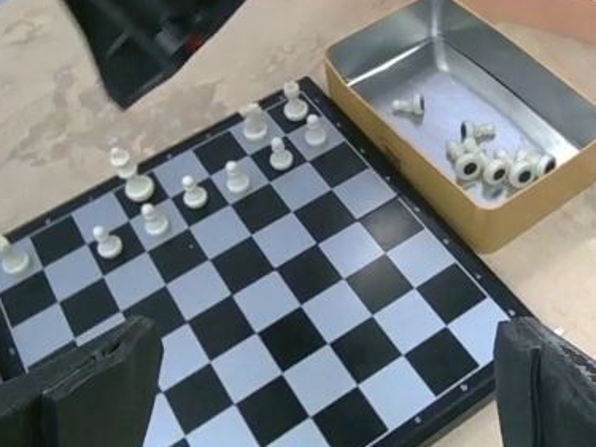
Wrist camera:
Operator: Next: pixel <3, 124> or pixel <388, 315>, which is closer to the camera?
Robot: Pixel <388, 315>, by the look of it.
Operator: Does pixel <444, 35> or pixel <75, 322> sit farther from the camera?
Robot: Pixel <444, 35> sits farther back.
Operator: From this vantage point, how far off is pixel <269, 233>?
Robot: That's 18.0 inches.
Operator: please estimate depth for pixel <69, 315>
Robot: 17.6 inches.
Operator: At what distance from the camera does pixel <518, 396> appear?
Robot: 5.2 inches from the camera.
